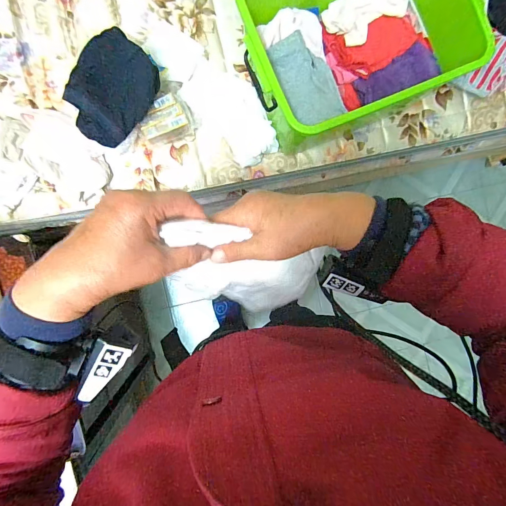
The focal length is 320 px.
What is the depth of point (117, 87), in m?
0.524
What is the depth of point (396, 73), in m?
0.558
